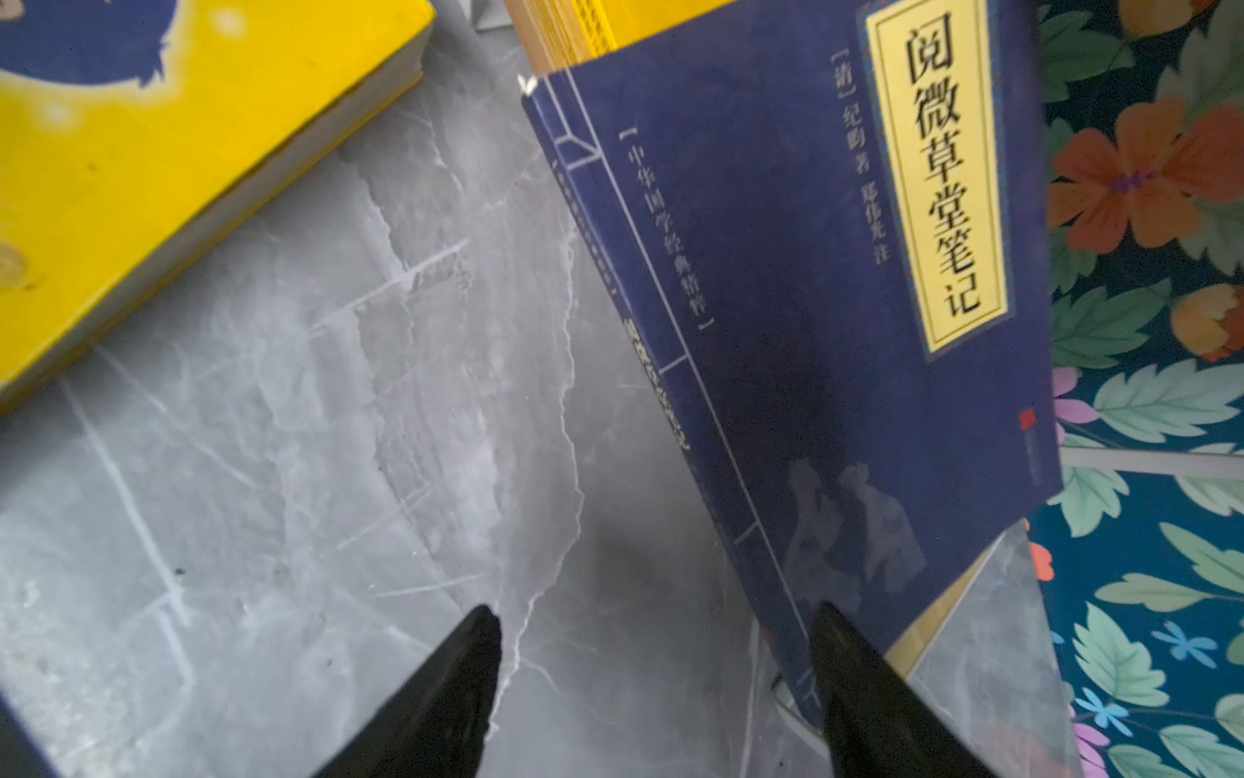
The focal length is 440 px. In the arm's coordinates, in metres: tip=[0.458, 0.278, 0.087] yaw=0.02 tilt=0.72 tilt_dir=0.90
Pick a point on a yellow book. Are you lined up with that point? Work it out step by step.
Yellow book: pixel (170, 106)
Where the gripper would land if lowered vertically: (549, 542)
Offset right in the picture: about -0.093 m
Offset up in the picture: about 0.107 m
Picture right, in the arm's axes = (cos(yaw), sin(yaw)) = (cos(0.02), sin(0.02)) = (1.000, 0.020)
Picture up, in the arm's axes = (-sin(yaw), cos(yaw)) = (-0.020, 1.000)
Move = offset right * picture right + offset up * picture up = -0.093 * (1.000, 0.020) + 0.107 * (-0.020, 1.000) = (-0.095, 0.105) m
New position = tip + move = (0.458, 0.278) + (-0.095, 0.105) = (0.363, 0.383) m
Distance to move = sqrt((-0.095)^2 + 0.105^2) = 0.142 m
Lined up (within 0.02 m)? 0.142 >= 0.02, so no
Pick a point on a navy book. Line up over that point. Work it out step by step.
Navy book: pixel (797, 160)
Where the gripper would land if lowered vertically: (549, 542)
Offset right in the picture: about 0.041 m
Offset up in the picture: about 0.104 m
Picture right, in the arm's axes = (cos(yaw), sin(yaw)) = (cos(0.02), sin(0.02)) = (1.000, 0.020)
Picture up, in the arm's axes = (-sin(yaw), cos(yaw)) = (-0.020, 1.000)
Move = offset right * picture right + offset up * picture up = 0.041 * (1.000, 0.020) + 0.104 * (-0.020, 1.000) = (0.039, 0.105) m
New position = tip + move = (0.458, 0.278) + (0.039, 0.105) = (0.497, 0.383) m
Distance to move = sqrt(0.039^2 + 0.105^2) = 0.112 m
Already lined up (within 0.02 m)? 0.112 >= 0.02, so no
